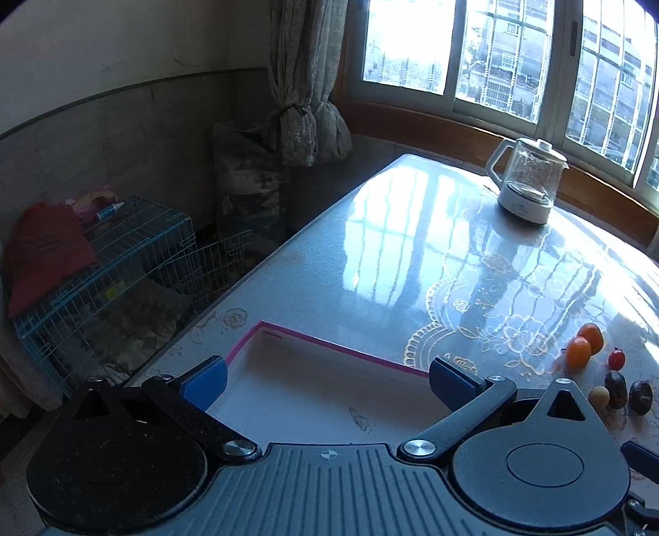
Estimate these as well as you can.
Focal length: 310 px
- In this picture, how far from the camera is the surface at (295,271) (cm)? Leave out the unit.
= 37.7
- Which is nearer to us in this shot, the surface at (130,299) or the surface at (400,337)?
= surface at (400,337)
- How far does the surface at (295,271) sit from the surface at (147,91) (cm)? Leave out the unit.
= 130.0
- Need depth of the surface at (197,414) from the camera. Give it in cm. Leave out the unit.
= 7.3
- I'm wondering how far the surface at (130,299) is from the surface at (400,337). Give it in cm. Leave out the unit.
= 133.9
- How long would a straight line from the surface at (393,71) to the surface at (197,414) be (cm)? Leave out the unit.
= 145.2
- In this image, which is closer: the surface at (147,91) or the surface at (531,297)?
= surface at (531,297)
